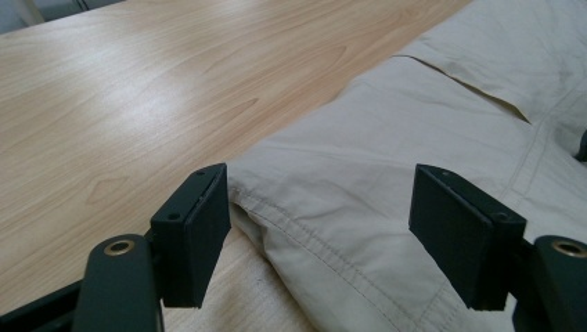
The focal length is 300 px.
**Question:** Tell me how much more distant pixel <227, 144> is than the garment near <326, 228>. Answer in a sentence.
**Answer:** With the garment near <326, 228> set to zero depth, pixel <227, 144> sits at 70 millimeters.

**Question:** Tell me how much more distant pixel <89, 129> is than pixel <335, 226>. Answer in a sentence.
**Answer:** With pixel <335, 226> set to zero depth, pixel <89, 129> sits at 70 millimeters.

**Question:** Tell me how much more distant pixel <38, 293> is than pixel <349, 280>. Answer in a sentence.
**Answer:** With pixel <349, 280> set to zero depth, pixel <38, 293> sits at 25 millimeters.

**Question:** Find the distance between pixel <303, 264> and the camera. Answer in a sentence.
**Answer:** The distance between the camera and pixel <303, 264> comes out to 95 millimeters.

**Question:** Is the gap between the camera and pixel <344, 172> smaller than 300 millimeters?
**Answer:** Yes

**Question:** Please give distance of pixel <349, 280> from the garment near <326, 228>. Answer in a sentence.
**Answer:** The garment near <326, 228> lies at a distance from pixel <349, 280> of about 18 millimeters.

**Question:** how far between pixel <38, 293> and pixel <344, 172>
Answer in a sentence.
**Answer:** The 3D distance between pixel <38, 293> and pixel <344, 172> comes to 128 millimeters.

